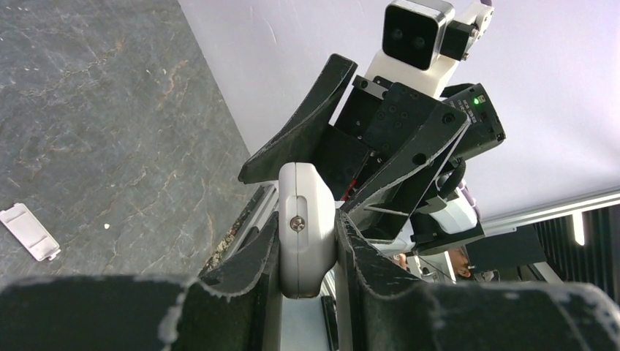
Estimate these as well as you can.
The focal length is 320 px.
1. Of the surface at (x=20, y=201) and the surface at (x=357, y=82), which one is farther from the camera?
The surface at (x=20, y=201)
2. Is the surface at (x=295, y=323) less than 1000 mm from the camera? Reply YES or NO.
YES
3. Tell me how far into the scene the surface at (x=264, y=259) sits, measured from the camera. Give it in mm.
About 89 mm
4. The surface at (x=228, y=183) is how far from the camera? Give it in mm.
About 678 mm
5. how far away is the surface at (x=513, y=225) from the camera in this shot
Give it in mm.
About 871 mm
6. Give me the depth of the surface at (x=124, y=227). Give it in mm.
About 403 mm
